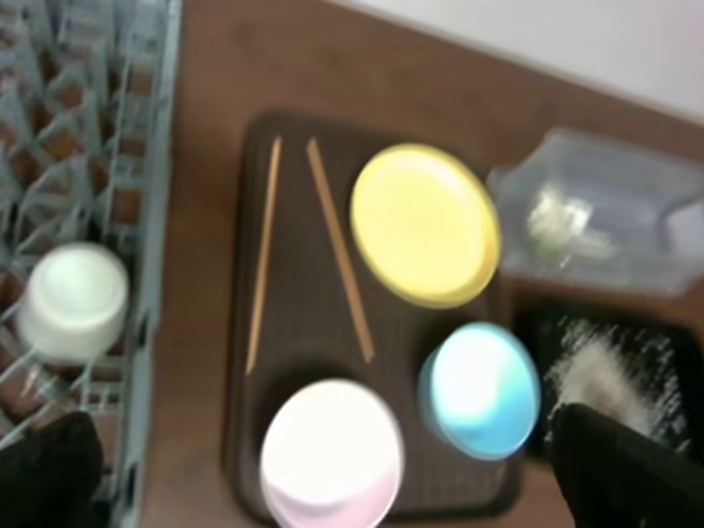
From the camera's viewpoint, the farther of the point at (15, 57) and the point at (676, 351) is the point at (676, 351).
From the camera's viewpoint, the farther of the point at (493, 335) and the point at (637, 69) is the point at (637, 69).
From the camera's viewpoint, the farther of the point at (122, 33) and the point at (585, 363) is the point at (585, 363).
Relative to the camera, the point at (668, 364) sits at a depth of 64 cm.
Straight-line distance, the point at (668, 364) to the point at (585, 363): 14 cm.
